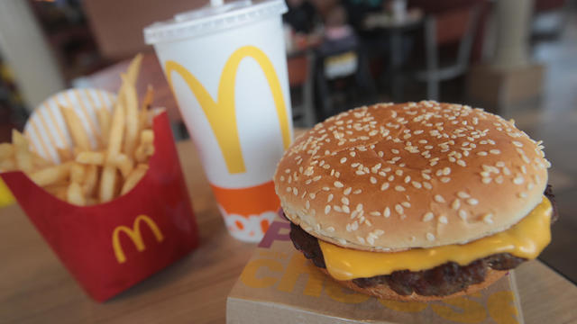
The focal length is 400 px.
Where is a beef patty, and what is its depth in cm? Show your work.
Location: (422, 279)
Opposite edges: (294, 245), (523, 261)
Span in the image = √((523 − 294)² + (261 − 245)²) = 230 px
Physical span ≈ 8.4 cm
Distance from the camera = focal length × physical span ÷ span in the image = 400 × 8.4 ÷ 230 = 14.6 cm
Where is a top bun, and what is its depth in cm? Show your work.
Location: (409, 176)
Opposite edges: (274, 182), (547, 166)
Span in the image = √((547 − 274)² + (182 − 166)²) = 273 px
Physical span ≈ 10.5 cm
Distance from the camera = focal length × physical span ÷ span in the image = 400 × 10.5 ÷ 273 = 15.4 cm
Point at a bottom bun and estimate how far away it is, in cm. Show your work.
Location: (416, 297)
Opposite edges: (320, 270), (506, 274)
Span in the image = √((506 − 320)² + (274 − 270)²) = 186 px
Physical span ≈ 7.4 cm
Distance from the camera = focal length × physical span ÷ span in the image = 400 × 7.4 ÷ 186 = 15.9 cm
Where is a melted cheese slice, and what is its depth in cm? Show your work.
Location: (435, 256)
Opposite edges: (327, 269), (549, 231)
Span in the image = √((549 − 327)² + (269 − 231)²) = 225 px
Physical span ≈ 8.3 cm
Distance from the camera = focal length × physical span ÷ span in the image = 400 × 8.3 ÷ 225 = 14.8 cm
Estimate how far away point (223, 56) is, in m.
0.194
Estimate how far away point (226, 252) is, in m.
0.225
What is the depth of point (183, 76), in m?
0.200
